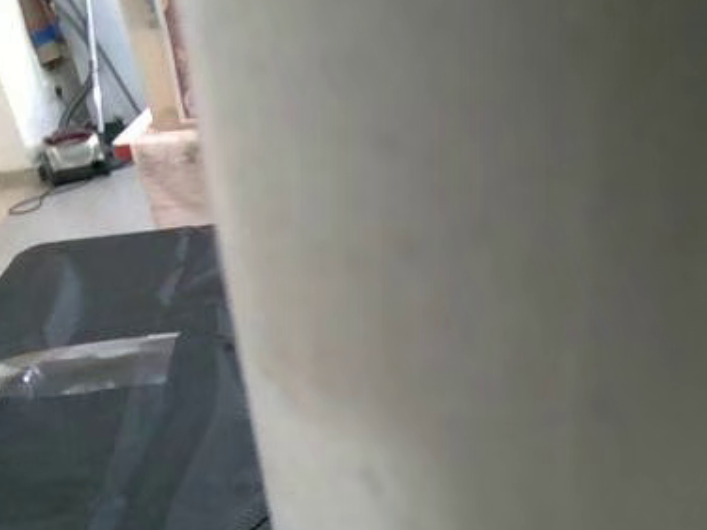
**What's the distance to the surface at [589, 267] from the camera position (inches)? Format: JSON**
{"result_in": 1.7}

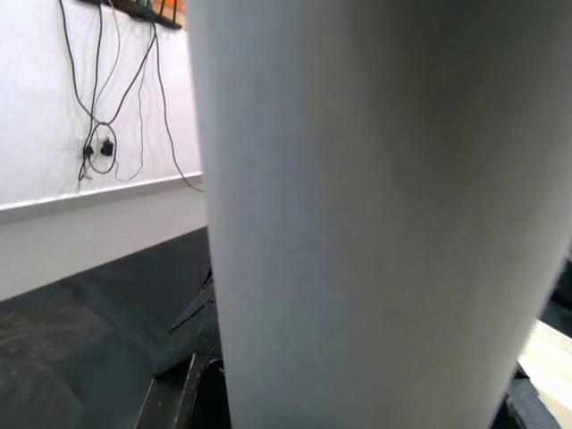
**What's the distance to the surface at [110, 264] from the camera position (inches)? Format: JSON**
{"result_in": 13.9}

